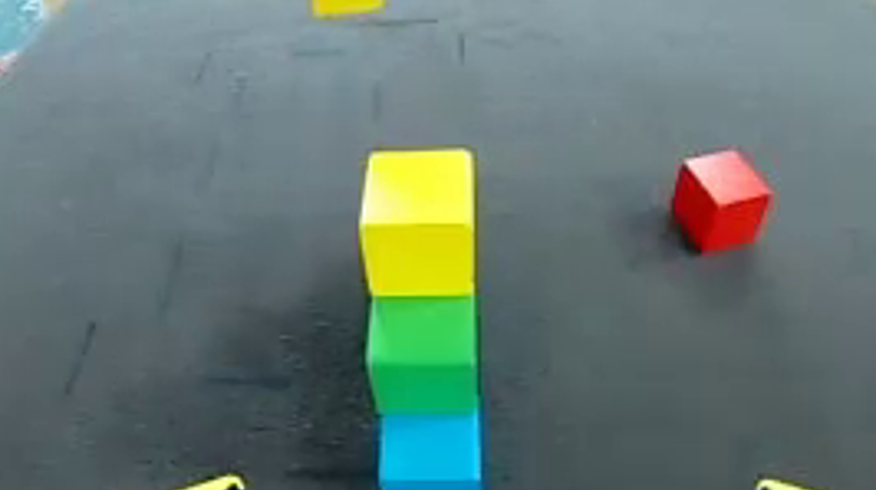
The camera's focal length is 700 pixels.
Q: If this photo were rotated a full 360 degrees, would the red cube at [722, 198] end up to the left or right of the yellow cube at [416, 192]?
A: right
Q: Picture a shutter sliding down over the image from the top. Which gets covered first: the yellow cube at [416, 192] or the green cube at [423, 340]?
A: the yellow cube
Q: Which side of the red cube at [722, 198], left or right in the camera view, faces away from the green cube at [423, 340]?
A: right
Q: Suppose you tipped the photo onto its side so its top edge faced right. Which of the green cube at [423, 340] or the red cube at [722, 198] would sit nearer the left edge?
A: the green cube
